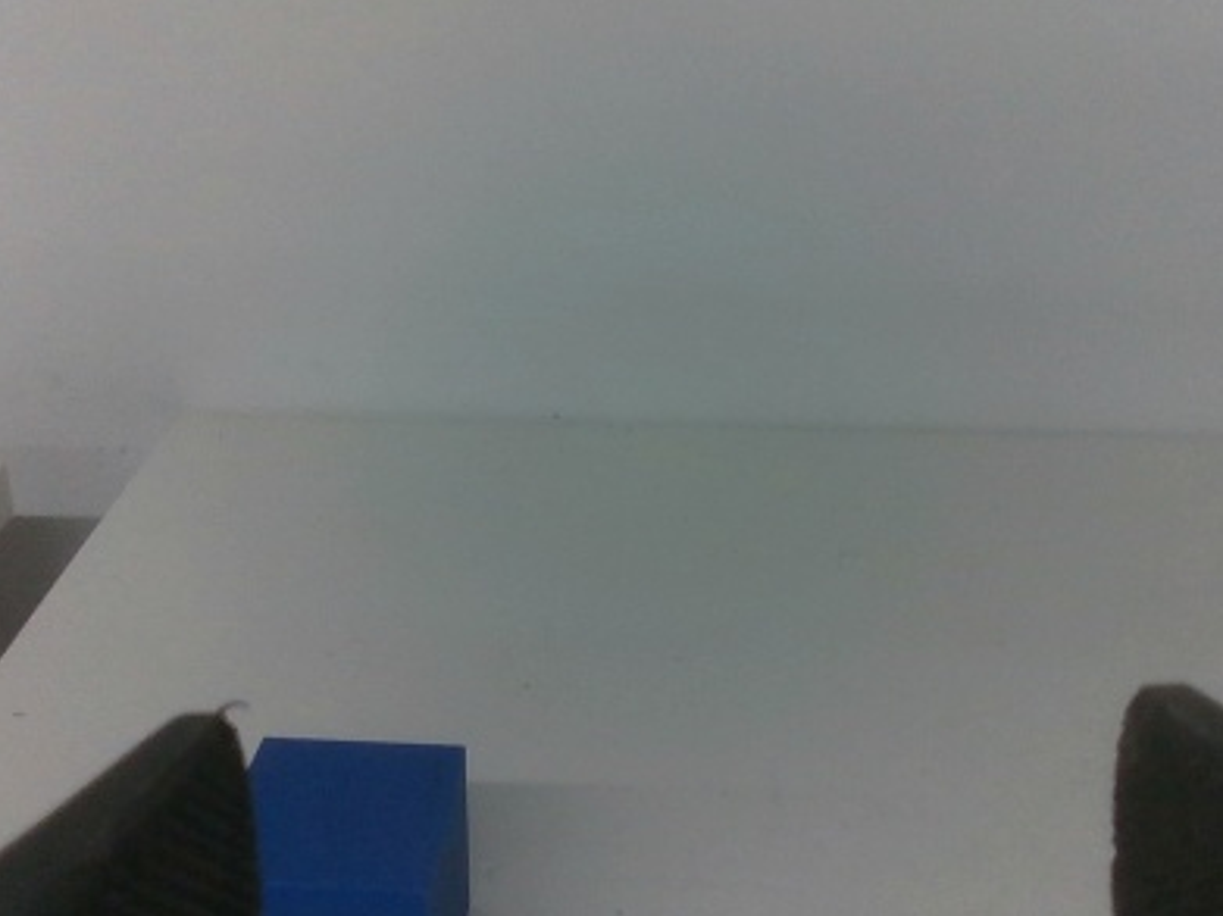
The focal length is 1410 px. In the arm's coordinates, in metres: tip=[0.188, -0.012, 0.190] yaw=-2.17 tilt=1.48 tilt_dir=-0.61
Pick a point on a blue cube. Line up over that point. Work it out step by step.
Blue cube: pixel (361, 864)
Where the gripper would land: below the image
Offset right in the image ≈ -0.054 m
Offset up in the image ≈ 0.143 m
Image right, in the arm's axes = (cos(yaw), sin(yaw)) = (cos(-2.17), sin(-2.17)) = (-0.564, -0.826)
Image up, in the arm's axes = (-sin(yaw), cos(yaw)) = (0.826, -0.564)
Move = offset right * image right + offset up * image up = -0.054 * (-0.564, -0.826) + 0.143 * (0.826, -0.564) = (0.149, -0.036) m
New position = tip + move = (0.188, -0.012) + (0.149, -0.036) = (0.337, -0.048) m
Length of the move = sqrt(0.149^2 + (-0.036)^2) = 0.153 m
Lined up before the move (within 0.02 m)? 0.153 >= 0.02, so no
